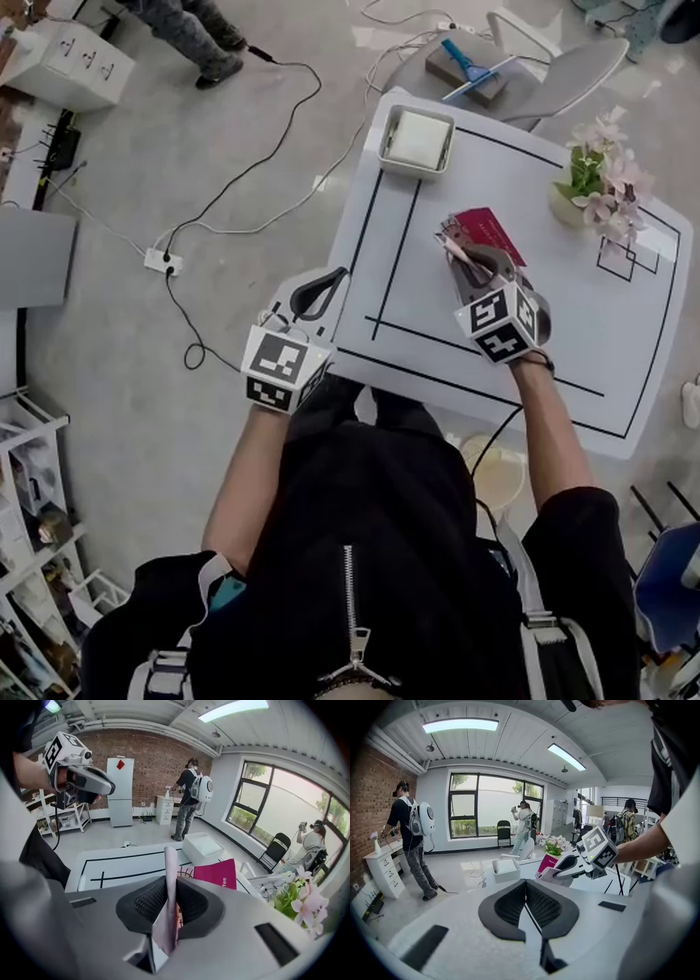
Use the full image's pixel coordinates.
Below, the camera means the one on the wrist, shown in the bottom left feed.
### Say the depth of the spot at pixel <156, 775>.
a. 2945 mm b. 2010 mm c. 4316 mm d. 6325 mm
b

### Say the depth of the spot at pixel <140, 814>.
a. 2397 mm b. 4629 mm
a

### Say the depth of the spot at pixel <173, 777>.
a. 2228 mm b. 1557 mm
a

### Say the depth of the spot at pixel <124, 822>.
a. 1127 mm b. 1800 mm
b

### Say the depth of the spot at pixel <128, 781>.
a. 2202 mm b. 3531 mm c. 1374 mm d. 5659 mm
c

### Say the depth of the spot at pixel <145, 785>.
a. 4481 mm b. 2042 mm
b

